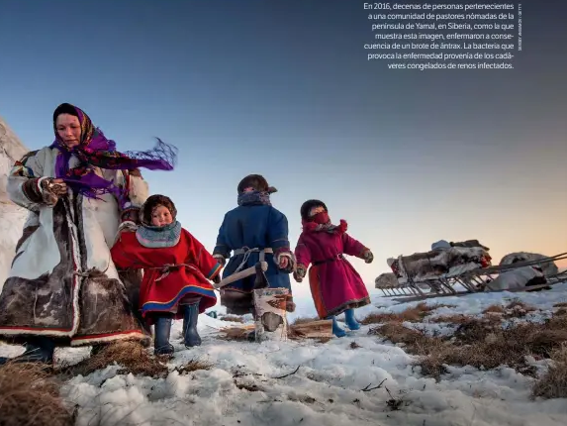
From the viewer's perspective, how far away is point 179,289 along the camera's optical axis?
342cm

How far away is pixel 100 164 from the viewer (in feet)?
10.7

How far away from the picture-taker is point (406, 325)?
4.93 meters

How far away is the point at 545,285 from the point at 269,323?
7.58m

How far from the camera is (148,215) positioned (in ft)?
12.1

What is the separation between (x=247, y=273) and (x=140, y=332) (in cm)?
163

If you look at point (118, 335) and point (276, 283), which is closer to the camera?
point (118, 335)

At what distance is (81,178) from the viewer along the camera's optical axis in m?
3.11

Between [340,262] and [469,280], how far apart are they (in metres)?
6.58

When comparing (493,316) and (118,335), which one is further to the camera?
(493,316)

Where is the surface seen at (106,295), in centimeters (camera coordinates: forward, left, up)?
(294, 141, -66)

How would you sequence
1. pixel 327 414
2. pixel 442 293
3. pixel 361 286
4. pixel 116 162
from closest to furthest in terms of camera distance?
pixel 327 414 → pixel 116 162 → pixel 361 286 → pixel 442 293

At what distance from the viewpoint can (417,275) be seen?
34.9 ft

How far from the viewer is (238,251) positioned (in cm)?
490

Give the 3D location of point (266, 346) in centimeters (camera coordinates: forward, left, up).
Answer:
(343, 16, -125)

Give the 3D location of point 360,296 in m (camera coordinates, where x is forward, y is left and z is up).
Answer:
(5.35, -1.13, -1.23)

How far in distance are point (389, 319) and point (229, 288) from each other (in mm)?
2841

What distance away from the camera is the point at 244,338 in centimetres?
456

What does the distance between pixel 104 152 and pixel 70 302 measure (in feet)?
4.30

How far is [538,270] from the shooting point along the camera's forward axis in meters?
9.24

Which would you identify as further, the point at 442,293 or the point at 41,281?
the point at 442,293

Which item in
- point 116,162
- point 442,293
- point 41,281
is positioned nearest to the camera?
point 41,281

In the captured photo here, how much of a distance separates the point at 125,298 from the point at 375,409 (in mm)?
2279
